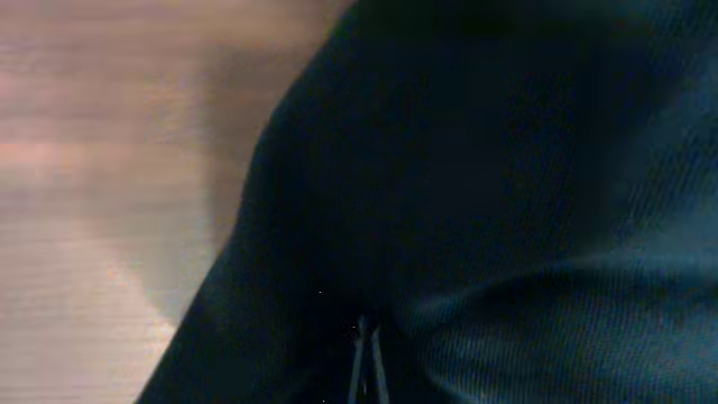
left/right distance from the fingertips to the black garment at (482, 189)
(in m)
Right 0.033 metres

How far forward along the gripper's axis does the black garment at (482, 189) sit relative to the gripper's fingertips? (in m)
0.018 metres

In the image seen by the wrist camera, must the arm shift upward or downward to aim at the black garment at (482, 189)?
Up

